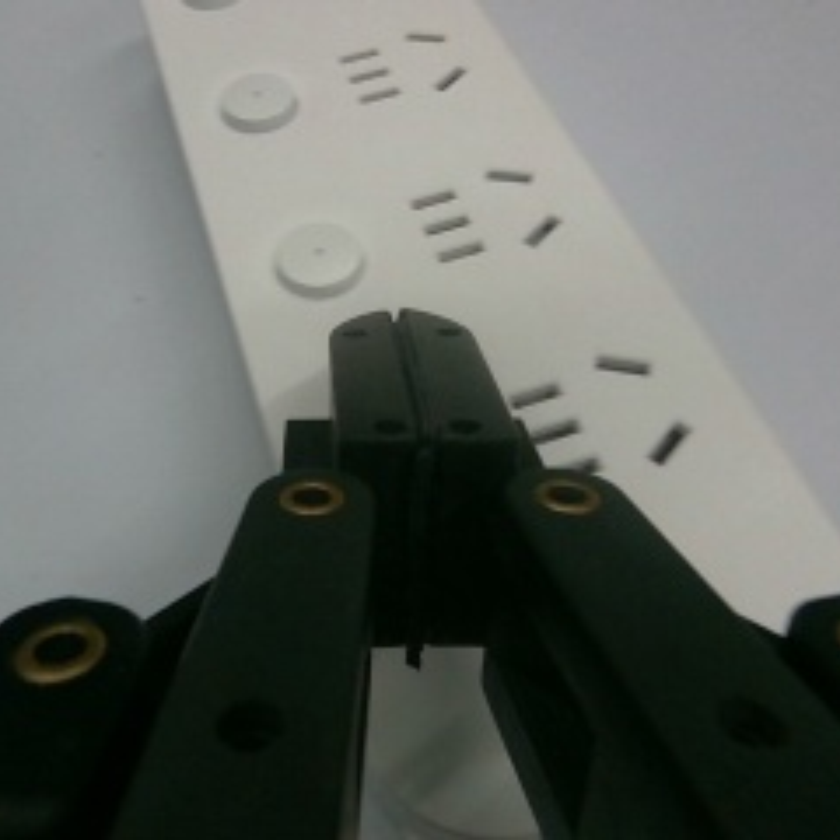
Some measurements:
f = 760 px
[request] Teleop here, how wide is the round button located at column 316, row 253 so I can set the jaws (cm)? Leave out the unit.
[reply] 1.4
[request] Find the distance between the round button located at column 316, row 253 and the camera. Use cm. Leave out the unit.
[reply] 12.5
